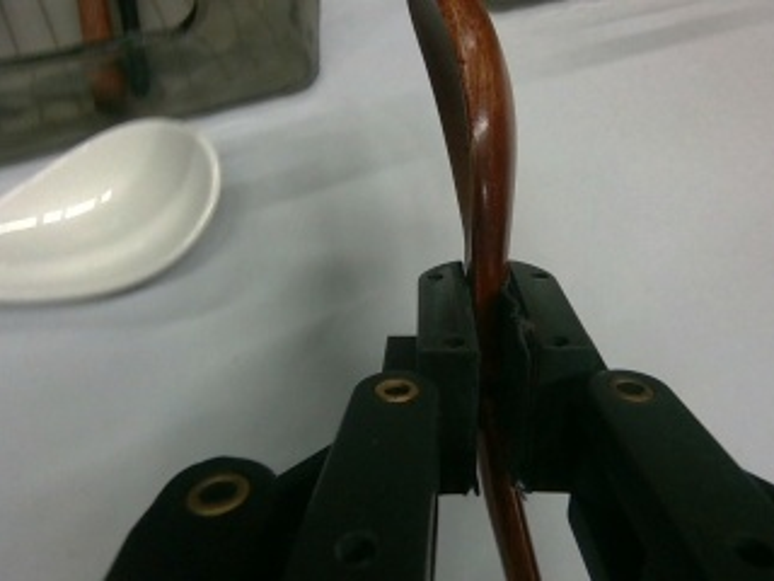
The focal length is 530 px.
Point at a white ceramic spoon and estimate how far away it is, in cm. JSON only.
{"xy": [76, 219], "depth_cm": 12.4}
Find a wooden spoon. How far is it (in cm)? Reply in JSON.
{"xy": [477, 146], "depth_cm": 9.1}
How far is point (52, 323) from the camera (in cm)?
12.7
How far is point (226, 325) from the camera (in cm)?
13.5
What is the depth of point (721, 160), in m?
0.20
